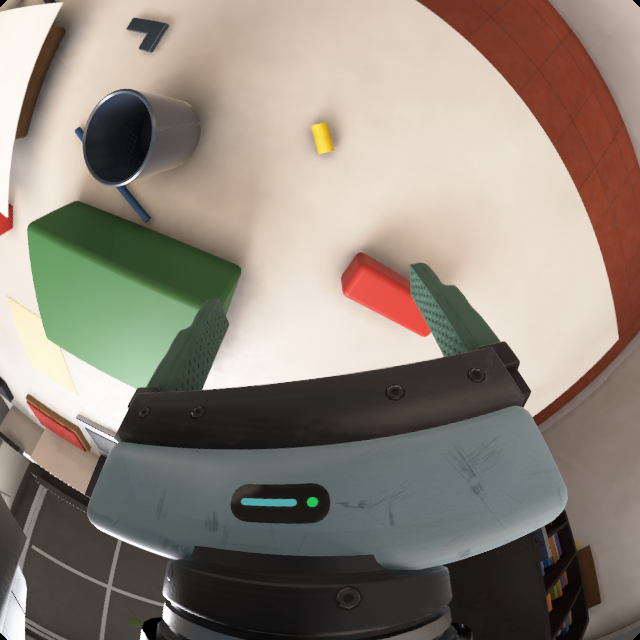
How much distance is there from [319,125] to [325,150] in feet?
0.09

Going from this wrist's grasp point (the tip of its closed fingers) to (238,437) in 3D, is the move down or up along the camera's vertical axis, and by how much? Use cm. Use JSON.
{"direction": "down", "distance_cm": 4.1}

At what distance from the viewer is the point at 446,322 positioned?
0.323 feet

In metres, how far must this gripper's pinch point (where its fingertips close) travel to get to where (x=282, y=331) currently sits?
0.23

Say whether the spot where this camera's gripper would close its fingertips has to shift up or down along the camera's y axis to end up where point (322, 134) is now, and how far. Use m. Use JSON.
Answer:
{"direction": "up", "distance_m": 0.161}

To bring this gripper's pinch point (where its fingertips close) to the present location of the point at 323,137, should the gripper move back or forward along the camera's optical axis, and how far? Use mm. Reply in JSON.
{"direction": "forward", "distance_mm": 63}

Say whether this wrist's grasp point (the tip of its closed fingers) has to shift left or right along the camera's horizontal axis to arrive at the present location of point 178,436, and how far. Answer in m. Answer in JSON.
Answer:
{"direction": "left", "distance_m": 0.032}

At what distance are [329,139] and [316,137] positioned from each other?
0.041 feet

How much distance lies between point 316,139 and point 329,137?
1.3 cm

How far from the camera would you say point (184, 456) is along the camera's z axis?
5.2cm

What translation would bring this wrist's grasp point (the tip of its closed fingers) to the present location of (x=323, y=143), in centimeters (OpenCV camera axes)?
(0.7, -15.3, 6.6)

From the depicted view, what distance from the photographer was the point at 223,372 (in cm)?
42.8

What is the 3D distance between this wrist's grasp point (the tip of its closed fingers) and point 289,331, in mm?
227

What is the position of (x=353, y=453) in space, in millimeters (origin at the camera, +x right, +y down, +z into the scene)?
(6, 26, 47)

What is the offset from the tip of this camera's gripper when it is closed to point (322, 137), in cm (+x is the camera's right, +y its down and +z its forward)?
(0.6, -15.8, 6.3)

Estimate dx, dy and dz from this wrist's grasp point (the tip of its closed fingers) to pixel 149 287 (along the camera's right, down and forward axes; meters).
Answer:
(-0.156, -0.016, 0.065)

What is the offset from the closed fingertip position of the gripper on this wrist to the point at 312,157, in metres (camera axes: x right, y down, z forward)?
(-0.004, -0.151, 0.088)

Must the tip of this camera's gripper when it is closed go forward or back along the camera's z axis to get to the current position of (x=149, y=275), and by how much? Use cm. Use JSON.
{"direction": "forward", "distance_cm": 6.8}

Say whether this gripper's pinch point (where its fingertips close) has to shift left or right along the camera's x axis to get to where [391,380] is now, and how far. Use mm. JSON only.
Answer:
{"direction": "right", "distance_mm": 21}

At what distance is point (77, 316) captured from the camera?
0.781 ft
